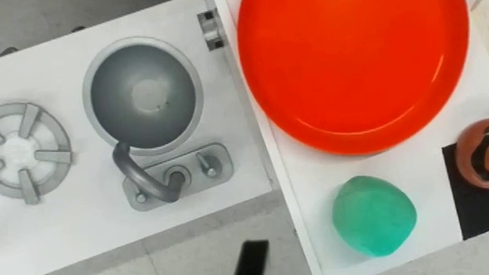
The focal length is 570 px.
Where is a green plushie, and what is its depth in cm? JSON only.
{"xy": [373, 207], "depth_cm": 44.2}
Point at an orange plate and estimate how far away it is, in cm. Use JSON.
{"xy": [352, 11], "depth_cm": 45.5}
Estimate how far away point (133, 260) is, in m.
1.289
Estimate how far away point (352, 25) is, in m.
0.457
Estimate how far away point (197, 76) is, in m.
0.815
